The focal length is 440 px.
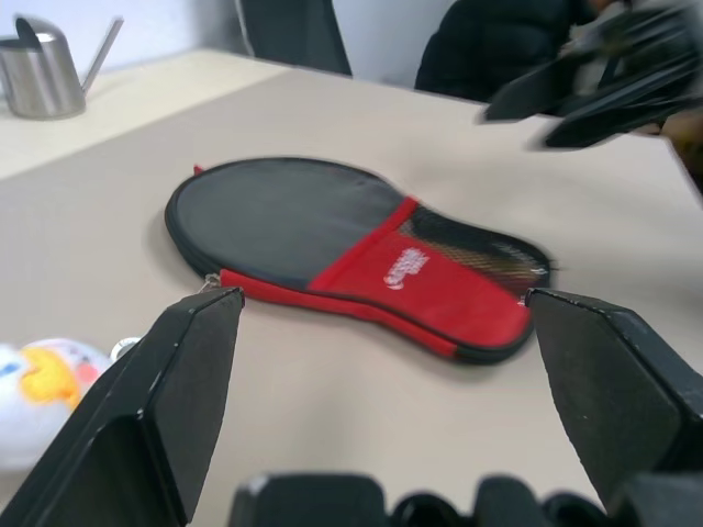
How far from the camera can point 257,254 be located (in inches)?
11.43

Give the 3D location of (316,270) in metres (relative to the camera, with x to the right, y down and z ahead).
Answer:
(-0.021, 0.002, 0.279)

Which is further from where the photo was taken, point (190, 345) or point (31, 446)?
point (31, 446)

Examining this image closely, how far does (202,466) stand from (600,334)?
0.073 metres

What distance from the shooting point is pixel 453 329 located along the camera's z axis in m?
0.240

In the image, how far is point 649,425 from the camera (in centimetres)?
6.3

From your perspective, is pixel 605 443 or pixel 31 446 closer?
pixel 605 443

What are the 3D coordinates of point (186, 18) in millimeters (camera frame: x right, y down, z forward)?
(-313, -478, 820)

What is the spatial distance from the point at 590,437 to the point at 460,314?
0.173 metres

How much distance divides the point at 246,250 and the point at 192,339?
224 millimetres

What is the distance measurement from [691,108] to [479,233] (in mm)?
147

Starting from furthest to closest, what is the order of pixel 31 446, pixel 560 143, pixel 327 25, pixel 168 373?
pixel 327 25, pixel 560 143, pixel 31 446, pixel 168 373

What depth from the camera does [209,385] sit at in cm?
7.9

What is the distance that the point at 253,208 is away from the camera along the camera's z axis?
0.337 m

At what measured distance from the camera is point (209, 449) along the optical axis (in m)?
0.078

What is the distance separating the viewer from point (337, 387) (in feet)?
0.755

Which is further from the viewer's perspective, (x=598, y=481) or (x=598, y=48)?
(x=598, y=48)

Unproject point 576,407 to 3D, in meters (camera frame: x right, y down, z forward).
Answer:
(0.044, 0.027, 0.083)

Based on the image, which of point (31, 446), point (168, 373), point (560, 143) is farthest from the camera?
point (560, 143)

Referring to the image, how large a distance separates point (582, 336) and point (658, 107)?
0.199 metres

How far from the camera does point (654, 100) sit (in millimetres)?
215

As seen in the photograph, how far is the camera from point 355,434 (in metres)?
0.207
